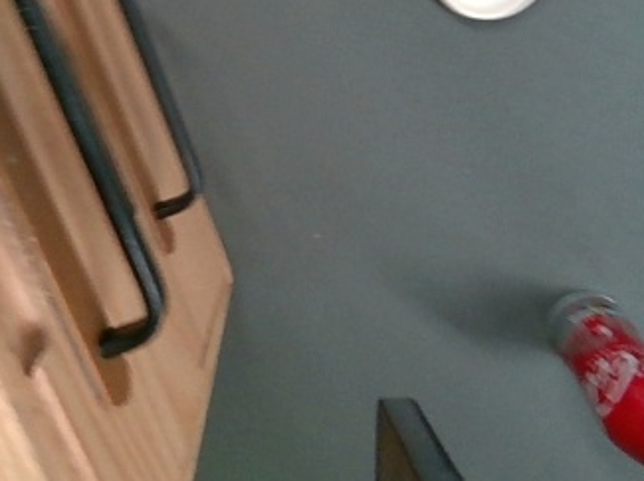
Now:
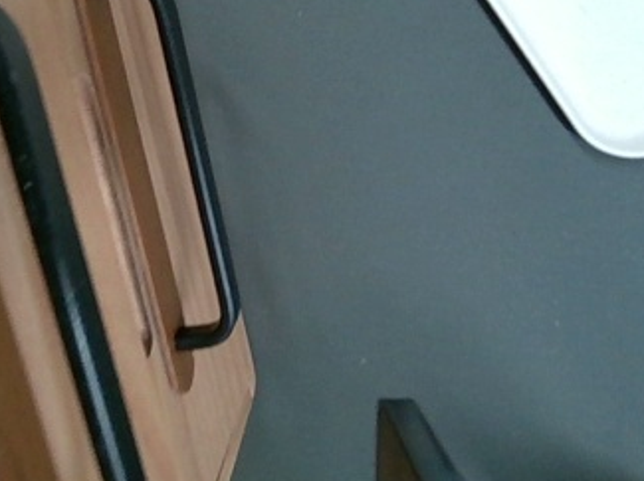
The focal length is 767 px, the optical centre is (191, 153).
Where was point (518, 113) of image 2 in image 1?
[401, 1]
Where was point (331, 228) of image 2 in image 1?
[270, 126]
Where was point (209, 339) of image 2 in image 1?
[182, 204]
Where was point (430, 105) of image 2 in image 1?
[331, 7]
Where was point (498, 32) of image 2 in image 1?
out of view
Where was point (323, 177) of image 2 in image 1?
[256, 84]
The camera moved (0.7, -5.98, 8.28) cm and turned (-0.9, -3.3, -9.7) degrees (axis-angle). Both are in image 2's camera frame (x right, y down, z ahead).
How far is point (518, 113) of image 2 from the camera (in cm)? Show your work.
Match in image 1: (401, 1)
Lens distortion: small
Corrected for the turn = (401, 1) rotated by (0.9, 3.3, 9.7) degrees = (474, 28)
Disparity in y = 28 − 113 = -85 px
Pixels from centre = 28 − 153 = -125 px
Depth = (focal length × move down − pixels from centre × move ahead) ÷ disparity = (767 × (-5.98) − (-125) × 8.28) ÷ (-85) = (-4586.66 − (-1035)) ÷ (-85) = -3551.66 ÷ (-85) = 41.8 cm
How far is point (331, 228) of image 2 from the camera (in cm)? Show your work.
Match in image 1: (270, 126)
Lens distortion: small
Corrected for the turn = (270, 126) rotated by (0.9, 3.3, 9.7) degrees = (319, 131)
Disparity in y = 131 − 228 = -97 px
Pixels from centre = 131 − 153 = -22 px
Depth = (focal length × move down − pixels from centre × move ahead) ÷ disparity = (767 × (-5.98) − (-22) × 8.28) ÷ (-97) = (-4586.66 − (-182.16)) ÷ (-97) = -4404.5 ÷ (-97) = 45.4 cm
